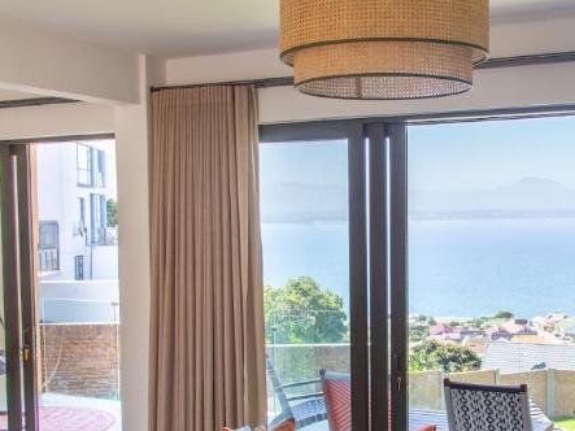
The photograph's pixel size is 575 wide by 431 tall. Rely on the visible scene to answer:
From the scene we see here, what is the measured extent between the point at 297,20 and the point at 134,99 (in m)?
3.11

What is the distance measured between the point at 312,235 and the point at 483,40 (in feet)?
8.97

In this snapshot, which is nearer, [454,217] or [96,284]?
[454,217]

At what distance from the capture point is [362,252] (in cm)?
494

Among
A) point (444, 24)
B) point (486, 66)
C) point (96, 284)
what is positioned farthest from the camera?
point (96, 284)

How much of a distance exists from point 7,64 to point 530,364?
335 cm

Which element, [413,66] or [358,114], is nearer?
[413,66]

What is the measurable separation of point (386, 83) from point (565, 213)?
2.13m

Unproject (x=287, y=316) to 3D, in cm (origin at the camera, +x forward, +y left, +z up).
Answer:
(524, -1, -62)

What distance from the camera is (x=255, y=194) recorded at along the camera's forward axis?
203 inches

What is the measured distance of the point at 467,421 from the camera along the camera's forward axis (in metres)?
4.72

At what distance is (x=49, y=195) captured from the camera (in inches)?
273

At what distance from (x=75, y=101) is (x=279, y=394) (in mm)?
2412

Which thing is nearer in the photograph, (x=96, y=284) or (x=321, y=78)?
(x=321, y=78)

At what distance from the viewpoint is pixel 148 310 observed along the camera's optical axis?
18.0 ft

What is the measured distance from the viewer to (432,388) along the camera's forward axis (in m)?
5.02

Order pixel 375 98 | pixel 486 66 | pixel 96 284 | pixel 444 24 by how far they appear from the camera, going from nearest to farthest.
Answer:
pixel 444 24, pixel 375 98, pixel 486 66, pixel 96 284

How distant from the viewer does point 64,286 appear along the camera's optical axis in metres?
7.05

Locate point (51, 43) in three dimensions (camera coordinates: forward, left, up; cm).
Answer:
(492, 129, 94)

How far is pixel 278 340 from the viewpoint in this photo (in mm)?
5270

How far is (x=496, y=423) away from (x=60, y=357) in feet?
13.1

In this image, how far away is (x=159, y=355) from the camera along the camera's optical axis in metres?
5.35

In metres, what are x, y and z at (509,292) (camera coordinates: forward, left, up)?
(4.88, -1.29, -0.45)
